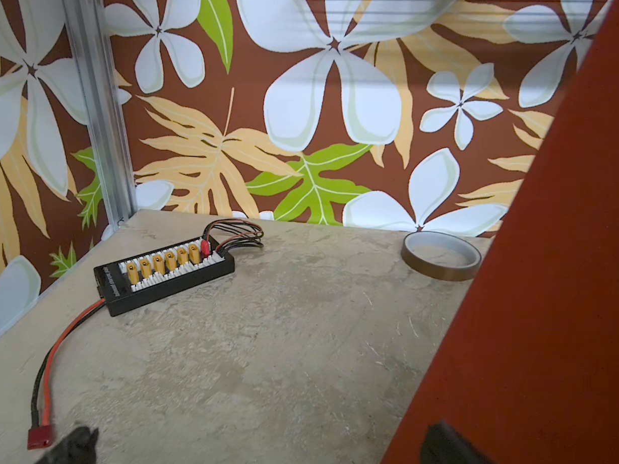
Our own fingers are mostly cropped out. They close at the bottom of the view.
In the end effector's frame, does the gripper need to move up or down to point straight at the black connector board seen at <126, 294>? down
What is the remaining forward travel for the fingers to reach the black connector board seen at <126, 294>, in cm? 21.5 cm
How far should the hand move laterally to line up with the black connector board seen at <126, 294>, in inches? 5.3 in left
